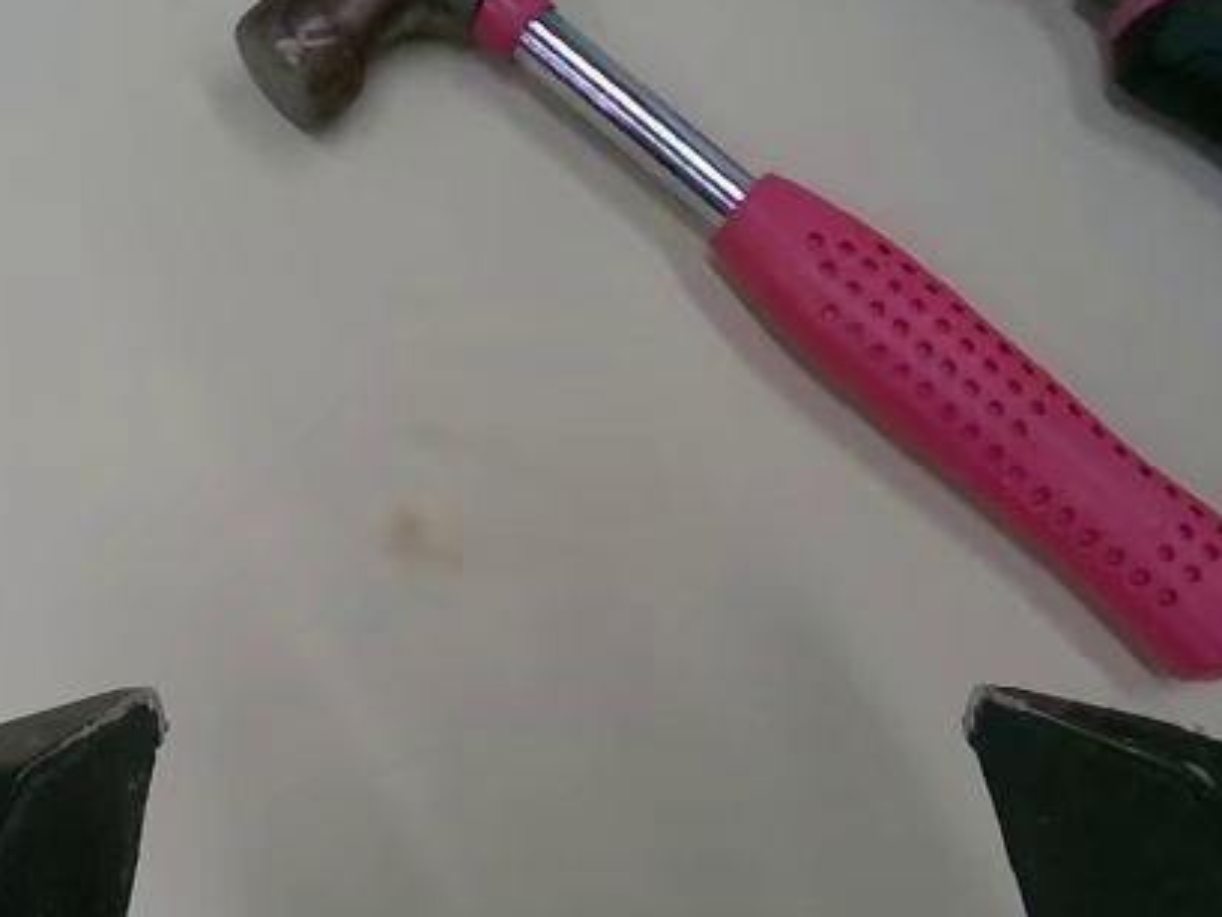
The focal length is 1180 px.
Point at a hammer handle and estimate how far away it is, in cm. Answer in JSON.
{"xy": [1190, 586], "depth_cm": 17.0}
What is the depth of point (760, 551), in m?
0.183
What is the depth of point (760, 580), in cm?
18.2
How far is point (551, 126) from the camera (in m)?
0.194
